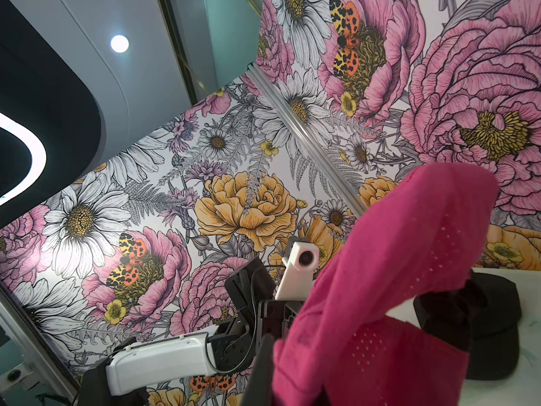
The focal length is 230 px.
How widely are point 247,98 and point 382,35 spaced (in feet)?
1.686

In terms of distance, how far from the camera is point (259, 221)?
0.779m

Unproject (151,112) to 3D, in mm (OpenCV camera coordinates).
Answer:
(-1070, -761, 2147)

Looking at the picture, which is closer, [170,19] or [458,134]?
[458,134]

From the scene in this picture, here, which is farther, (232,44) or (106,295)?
(232,44)

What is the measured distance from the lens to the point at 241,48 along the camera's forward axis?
110.5 centimetres

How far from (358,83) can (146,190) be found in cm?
68.9

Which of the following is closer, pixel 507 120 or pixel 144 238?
pixel 507 120

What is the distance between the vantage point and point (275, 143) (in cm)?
84.2

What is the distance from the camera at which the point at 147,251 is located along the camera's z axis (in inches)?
28.37

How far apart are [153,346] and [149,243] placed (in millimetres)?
404

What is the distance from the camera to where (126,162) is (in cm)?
76.6

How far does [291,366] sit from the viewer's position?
6.6 centimetres

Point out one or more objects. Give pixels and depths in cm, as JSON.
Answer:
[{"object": "black cap", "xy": [490, 316], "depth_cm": 40.8}]

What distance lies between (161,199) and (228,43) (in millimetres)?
860

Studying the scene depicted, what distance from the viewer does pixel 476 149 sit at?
0.422 meters

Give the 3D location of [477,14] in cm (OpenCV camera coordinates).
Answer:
(30.8, -26.0, 33.1)

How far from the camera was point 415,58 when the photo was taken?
0.428 meters
